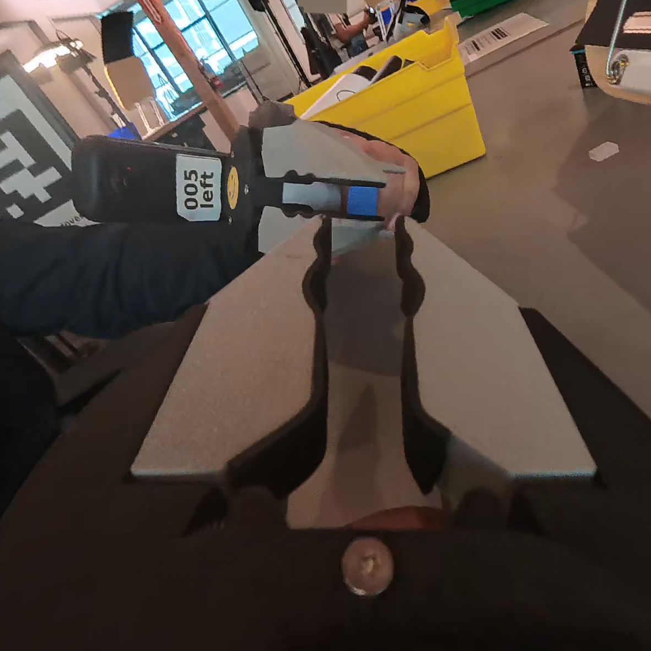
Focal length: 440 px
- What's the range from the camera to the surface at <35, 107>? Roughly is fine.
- About 70 cm.
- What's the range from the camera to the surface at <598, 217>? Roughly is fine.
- About 24 cm.
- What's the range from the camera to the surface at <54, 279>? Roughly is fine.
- About 40 cm.
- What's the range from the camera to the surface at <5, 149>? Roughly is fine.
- About 73 cm.
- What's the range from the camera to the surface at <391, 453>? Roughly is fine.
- About 21 cm.
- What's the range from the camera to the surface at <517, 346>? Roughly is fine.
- About 8 cm.
